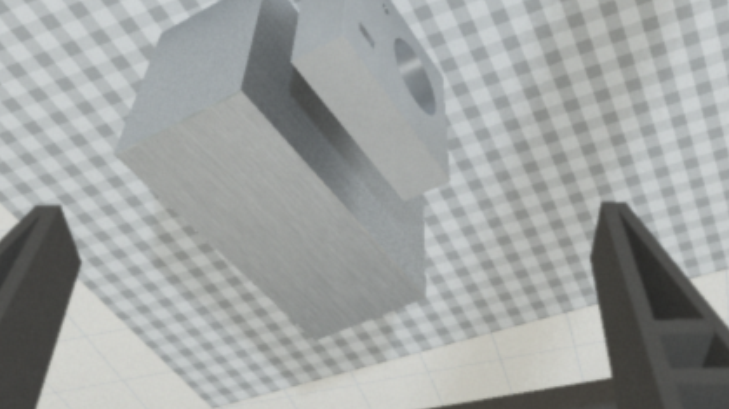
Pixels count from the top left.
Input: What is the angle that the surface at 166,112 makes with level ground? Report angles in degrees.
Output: About 90 degrees
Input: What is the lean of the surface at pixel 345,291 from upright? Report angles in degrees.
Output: About 90 degrees
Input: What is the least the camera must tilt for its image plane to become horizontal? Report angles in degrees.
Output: About 45 degrees
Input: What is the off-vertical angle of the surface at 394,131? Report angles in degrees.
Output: About 90 degrees
